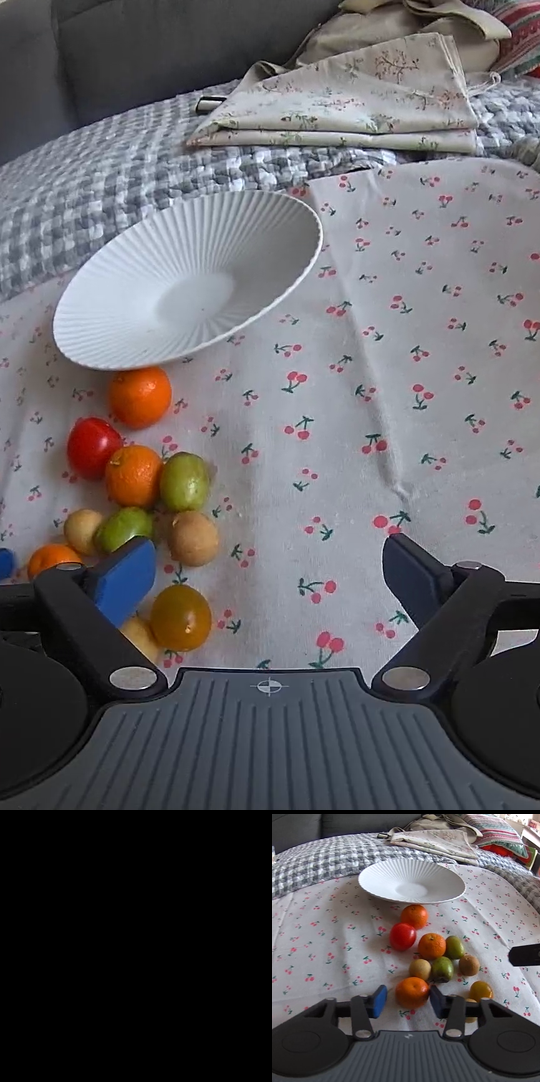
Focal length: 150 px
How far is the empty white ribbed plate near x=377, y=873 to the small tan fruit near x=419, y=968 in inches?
9.7
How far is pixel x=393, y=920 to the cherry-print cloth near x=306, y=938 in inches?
5.9
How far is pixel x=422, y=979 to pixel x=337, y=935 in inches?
5.7
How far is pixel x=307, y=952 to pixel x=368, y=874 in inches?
7.8
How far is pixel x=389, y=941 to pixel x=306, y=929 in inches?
6.2
